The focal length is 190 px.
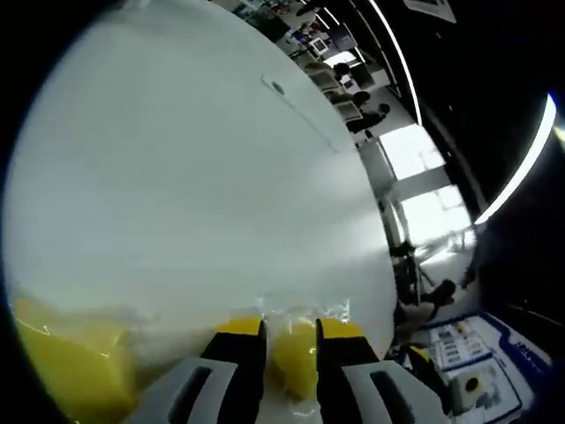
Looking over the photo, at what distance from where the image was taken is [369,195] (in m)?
0.714

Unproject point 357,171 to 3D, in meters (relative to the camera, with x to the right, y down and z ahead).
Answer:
(0.249, -0.224, 0.663)

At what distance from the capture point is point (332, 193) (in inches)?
13.51

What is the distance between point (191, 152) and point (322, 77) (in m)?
2.561

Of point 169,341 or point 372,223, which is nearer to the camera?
point 169,341

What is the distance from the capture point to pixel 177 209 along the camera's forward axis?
10.6cm

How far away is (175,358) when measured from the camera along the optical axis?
7.3 centimetres

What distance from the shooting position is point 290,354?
11.8cm

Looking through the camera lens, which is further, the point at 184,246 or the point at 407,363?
the point at 407,363

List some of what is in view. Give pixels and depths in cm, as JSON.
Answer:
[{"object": "white table", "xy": [194, 177], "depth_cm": 12.3}, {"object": "round yellow silicone block", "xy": [291, 371], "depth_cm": 11.1}]

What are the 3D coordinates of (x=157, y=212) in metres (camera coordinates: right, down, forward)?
(-0.083, -0.011, 0.094)

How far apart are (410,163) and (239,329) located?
5564 millimetres

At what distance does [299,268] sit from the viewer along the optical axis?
194 millimetres

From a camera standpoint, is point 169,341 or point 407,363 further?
point 407,363

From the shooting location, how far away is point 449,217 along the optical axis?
341.1cm

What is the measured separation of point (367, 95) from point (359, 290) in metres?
2.939

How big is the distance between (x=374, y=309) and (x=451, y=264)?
4.489 meters

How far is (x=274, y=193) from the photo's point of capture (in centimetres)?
19.9
